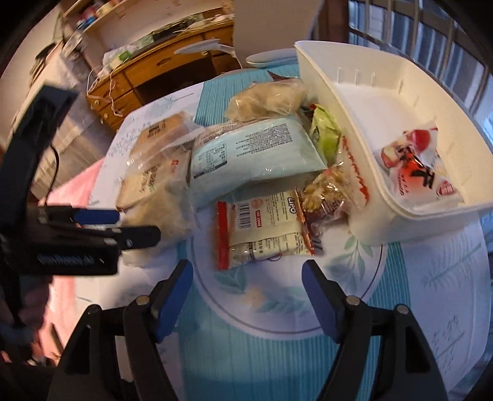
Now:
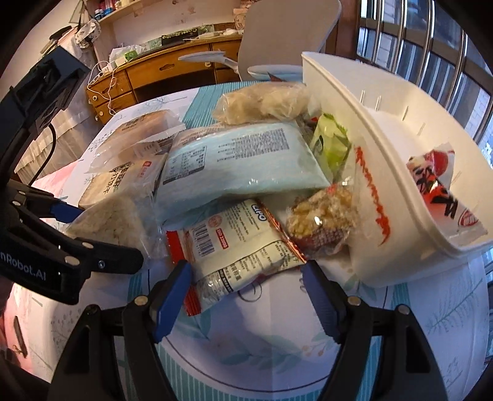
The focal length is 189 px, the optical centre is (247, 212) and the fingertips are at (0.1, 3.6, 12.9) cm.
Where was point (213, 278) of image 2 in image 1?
[243, 247]
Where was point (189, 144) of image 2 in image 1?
[210, 142]
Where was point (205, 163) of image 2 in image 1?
[227, 158]
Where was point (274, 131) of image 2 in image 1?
[279, 127]
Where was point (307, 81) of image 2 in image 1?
[303, 71]
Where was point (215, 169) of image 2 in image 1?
[236, 163]
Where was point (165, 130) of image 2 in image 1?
[186, 133]
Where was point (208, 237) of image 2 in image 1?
[248, 215]
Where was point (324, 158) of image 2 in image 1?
[320, 145]
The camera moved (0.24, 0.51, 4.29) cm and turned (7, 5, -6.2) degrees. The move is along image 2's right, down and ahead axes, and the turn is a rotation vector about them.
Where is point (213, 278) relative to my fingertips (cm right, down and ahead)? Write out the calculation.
Match in image 1: (243, 247)
Lens distortion: too large to triangulate
Depth by eye ≈ 11.5 cm
Right of the camera ≈ -2.2 cm
Down from the camera ≈ 4.3 cm
Offset = (right, down, depth) - fingertips = (-2.2, 4.3, 11.5) - (0.1, 3.6, 12.9) = (-2.3, 0.7, -1.4) cm
Would the fingertips close on that exact spot? maybe
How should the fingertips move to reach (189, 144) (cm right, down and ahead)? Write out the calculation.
Match in image 1: (210, 142)
Lens distortion: small
With the camera's turn undone = (210, 142) rotated by (-7, -5, 6.2) degrees = (201, 162)
Parallax in y = 162 - 144 = 18 px
Pixels from centre = 162 - 212 = -50 px
Depth = (focal length * move down - pixels from centre * move ahead) / parallax = (189 * 0.51 - (-50) * 4.29) / 18 = (96.39 - (-214.5)) / 18 = 310.89 / 18 = 17.3 cm
Right of the camera ≈ -5.7 cm
Down from the camera ≈ -6.7 cm
Offset = (right, down, depth) - fingertips = (-5.7, -6.7, 17.3) - (0.1, 3.6, 12.9) = (-5.8, -10.3, 4.4) cm
Would the fingertips close on that exact spot? no
